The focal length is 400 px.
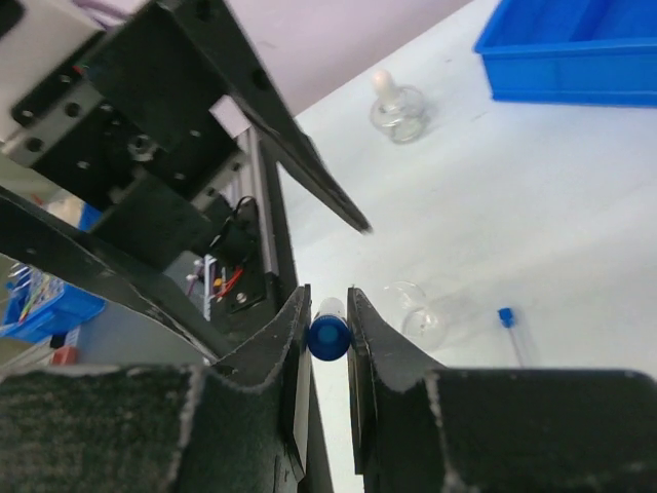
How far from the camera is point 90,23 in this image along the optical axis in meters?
0.158

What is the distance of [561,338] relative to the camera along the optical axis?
1.186 ft

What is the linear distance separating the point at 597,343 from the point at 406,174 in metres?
0.307

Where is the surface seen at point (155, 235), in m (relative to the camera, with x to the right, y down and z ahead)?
(-0.094, -0.007, 0.212)

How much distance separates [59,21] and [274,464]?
178mm

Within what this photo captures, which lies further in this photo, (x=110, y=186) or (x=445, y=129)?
(x=445, y=129)

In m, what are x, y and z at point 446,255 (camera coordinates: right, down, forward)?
(0.130, 0.007, 0.462)

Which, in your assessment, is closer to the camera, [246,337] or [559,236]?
[559,236]

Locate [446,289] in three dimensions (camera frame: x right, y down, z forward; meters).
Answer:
(0.125, 0.044, 0.443)

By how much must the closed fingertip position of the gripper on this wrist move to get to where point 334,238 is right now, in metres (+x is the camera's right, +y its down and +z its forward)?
(0.003, -0.031, 0.416)

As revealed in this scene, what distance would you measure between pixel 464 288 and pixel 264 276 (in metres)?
0.287

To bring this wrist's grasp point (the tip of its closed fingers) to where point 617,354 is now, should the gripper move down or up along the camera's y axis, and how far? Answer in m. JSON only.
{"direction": "down", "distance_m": 0.072}

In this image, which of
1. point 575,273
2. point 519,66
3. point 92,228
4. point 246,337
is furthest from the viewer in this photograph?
point 246,337

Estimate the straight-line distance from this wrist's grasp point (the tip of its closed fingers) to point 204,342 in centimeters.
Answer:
6.9

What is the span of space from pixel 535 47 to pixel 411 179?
0.664 feet

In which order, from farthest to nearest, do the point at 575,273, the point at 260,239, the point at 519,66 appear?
the point at 260,239 → the point at 519,66 → the point at 575,273

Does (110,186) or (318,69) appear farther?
(318,69)

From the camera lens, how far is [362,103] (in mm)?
676

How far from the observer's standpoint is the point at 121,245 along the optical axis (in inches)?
7.98

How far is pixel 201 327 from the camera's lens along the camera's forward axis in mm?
193

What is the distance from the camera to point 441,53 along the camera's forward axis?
2.066 ft

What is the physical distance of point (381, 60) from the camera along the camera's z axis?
27.78 inches

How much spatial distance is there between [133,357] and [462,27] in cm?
75.8

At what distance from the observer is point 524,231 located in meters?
0.427

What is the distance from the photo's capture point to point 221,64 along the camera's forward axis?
162 millimetres

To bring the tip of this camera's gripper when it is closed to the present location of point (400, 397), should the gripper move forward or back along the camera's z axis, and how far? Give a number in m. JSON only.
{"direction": "back", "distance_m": 0.107}

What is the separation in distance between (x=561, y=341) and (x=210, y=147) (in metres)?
0.338
